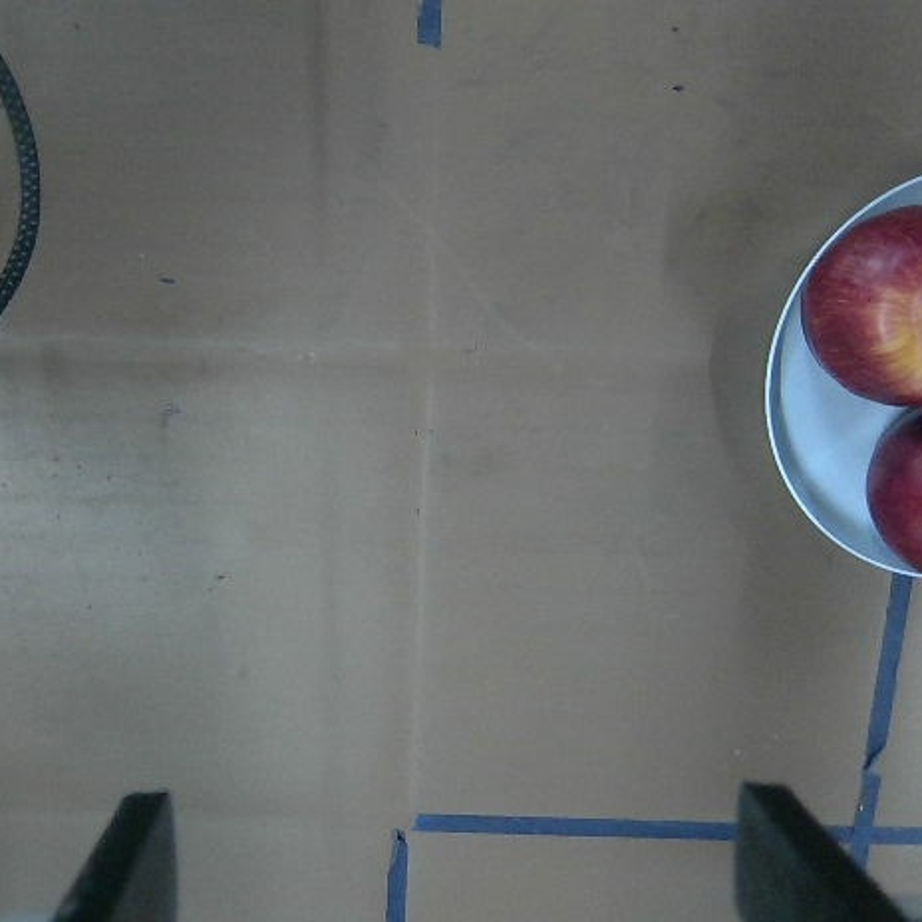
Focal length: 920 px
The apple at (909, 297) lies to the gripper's right.
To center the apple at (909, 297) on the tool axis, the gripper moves 19cm right and 11cm up.
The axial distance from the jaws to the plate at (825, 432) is 27cm.
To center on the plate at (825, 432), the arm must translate right.
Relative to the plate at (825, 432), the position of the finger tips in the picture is lower.
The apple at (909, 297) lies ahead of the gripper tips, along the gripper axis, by 20cm.
